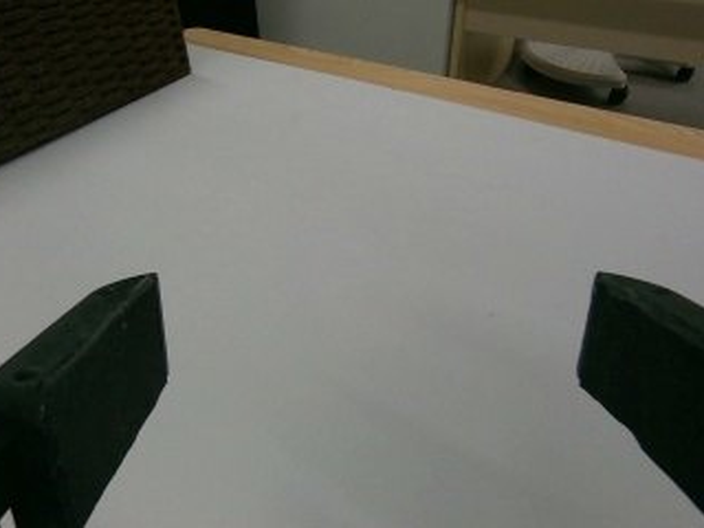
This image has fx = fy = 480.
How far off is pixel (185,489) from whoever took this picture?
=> Close to 194mm.
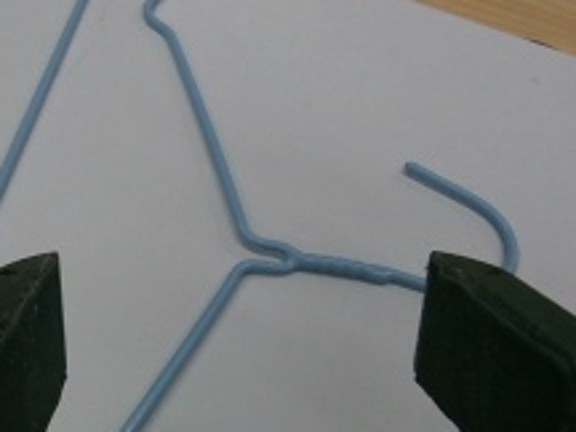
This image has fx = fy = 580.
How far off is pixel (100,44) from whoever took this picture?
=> Close to 270mm.
